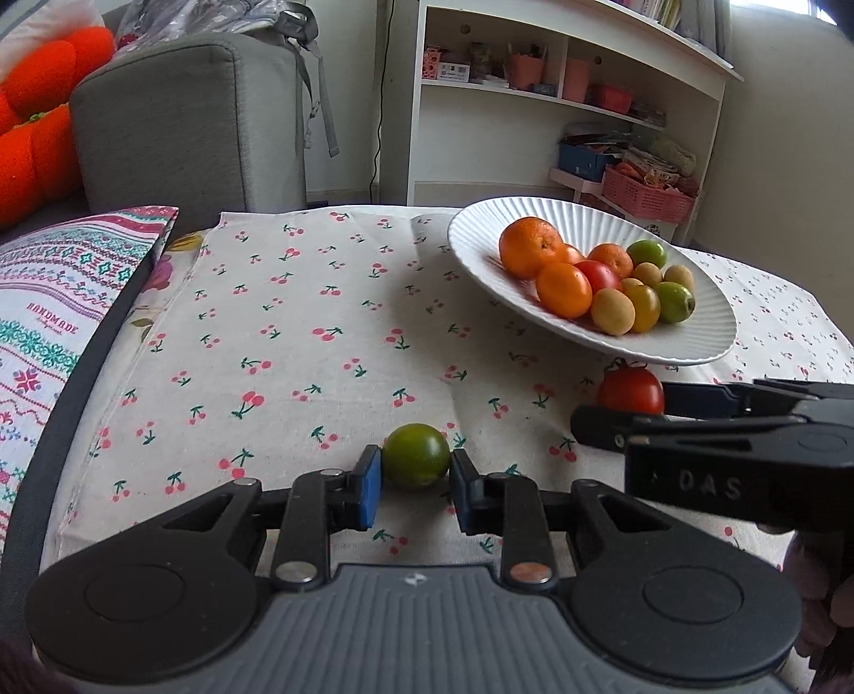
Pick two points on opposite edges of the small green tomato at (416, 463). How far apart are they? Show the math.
True size: about 2.6 cm
Endpoints: (416, 423), (416, 489)
Size in the image = 489 - 423 = 66 px
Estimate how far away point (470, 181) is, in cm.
124.7
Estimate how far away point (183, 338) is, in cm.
21.6
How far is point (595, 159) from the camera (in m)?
1.05
